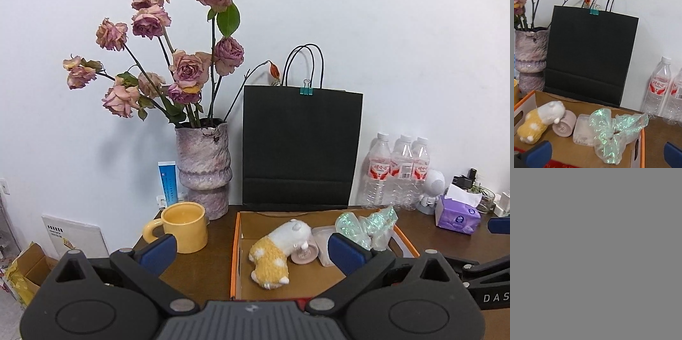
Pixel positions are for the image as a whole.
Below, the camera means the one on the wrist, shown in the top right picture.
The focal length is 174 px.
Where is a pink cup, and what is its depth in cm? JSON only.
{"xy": [564, 125], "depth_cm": 42.4}
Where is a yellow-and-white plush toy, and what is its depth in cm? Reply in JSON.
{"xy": [541, 121], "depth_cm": 39.9}
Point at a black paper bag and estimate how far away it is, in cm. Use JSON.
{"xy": [589, 57], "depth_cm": 47.5}
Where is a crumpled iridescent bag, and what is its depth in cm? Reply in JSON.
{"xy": [612, 131], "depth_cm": 40.8}
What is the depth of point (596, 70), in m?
0.487
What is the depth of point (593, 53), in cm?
46.9
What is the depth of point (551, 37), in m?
0.472
